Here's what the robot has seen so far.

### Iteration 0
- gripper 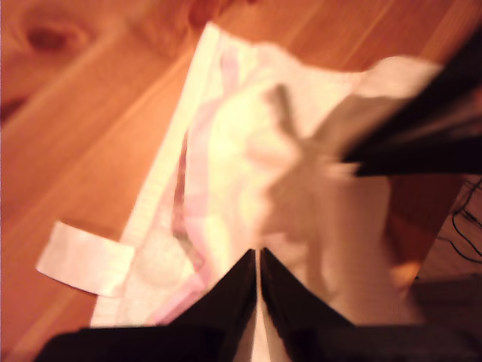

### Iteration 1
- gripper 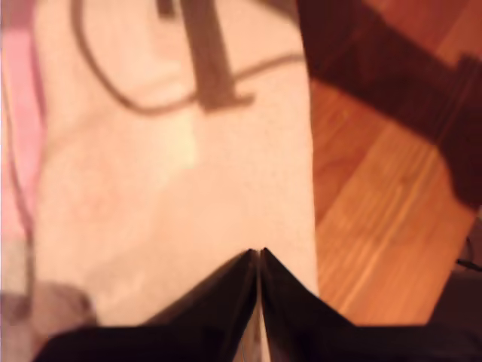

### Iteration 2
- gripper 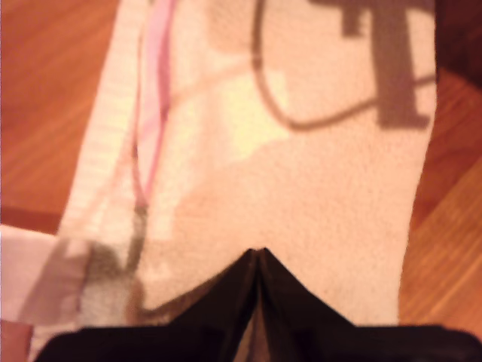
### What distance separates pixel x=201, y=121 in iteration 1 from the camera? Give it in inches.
That's 5.4 inches.

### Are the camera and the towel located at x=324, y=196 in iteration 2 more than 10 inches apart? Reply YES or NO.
NO.

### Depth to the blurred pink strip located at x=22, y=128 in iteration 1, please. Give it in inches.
Depth: 4.8 inches.

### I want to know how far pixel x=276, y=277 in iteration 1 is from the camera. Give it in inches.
Roughly 4.1 inches.

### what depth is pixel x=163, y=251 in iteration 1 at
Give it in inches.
The camera is 5.1 inches from pixel x=163, y=251 in iteration 1.

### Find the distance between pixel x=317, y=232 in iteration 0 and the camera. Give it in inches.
9.2 inches.

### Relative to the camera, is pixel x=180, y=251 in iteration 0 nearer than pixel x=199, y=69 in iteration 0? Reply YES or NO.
YES.

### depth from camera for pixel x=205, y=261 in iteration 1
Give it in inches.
Depth: 5.1 inches.

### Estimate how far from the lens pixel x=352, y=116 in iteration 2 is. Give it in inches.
About 5.7 inches.

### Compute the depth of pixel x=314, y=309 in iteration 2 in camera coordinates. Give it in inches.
Its depth is about 3.4 inches.

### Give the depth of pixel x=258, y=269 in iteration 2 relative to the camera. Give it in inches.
Approximately 4.6 inches.

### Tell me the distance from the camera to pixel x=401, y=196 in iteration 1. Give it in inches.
That's 7.7 inches.

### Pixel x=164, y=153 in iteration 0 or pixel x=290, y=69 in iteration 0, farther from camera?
I think pixel x=290, y=69 in iteration 0.

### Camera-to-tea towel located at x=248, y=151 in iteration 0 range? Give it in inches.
Estimated at 9.4 inches.

